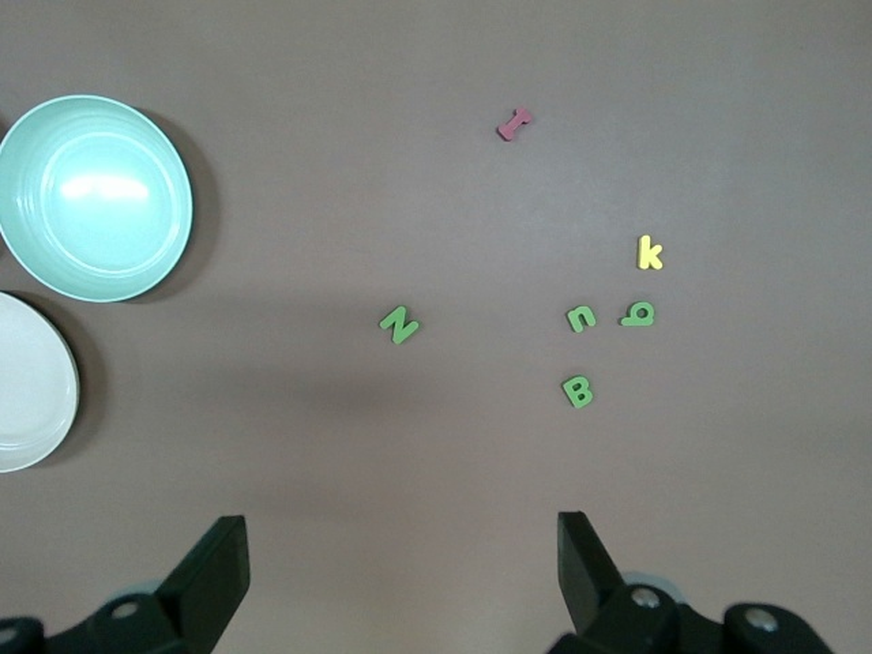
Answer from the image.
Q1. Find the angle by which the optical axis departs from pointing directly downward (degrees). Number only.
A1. 9

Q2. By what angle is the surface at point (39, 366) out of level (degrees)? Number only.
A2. 3

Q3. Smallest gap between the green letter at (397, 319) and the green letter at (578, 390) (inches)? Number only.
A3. 6.4

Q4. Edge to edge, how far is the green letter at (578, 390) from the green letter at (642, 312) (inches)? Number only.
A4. 2.6

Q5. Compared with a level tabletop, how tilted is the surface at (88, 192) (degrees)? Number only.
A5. 1

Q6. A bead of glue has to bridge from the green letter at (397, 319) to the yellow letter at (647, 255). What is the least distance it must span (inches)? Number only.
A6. 9.0

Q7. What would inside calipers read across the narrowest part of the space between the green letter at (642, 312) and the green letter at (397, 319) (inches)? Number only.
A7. 8.1

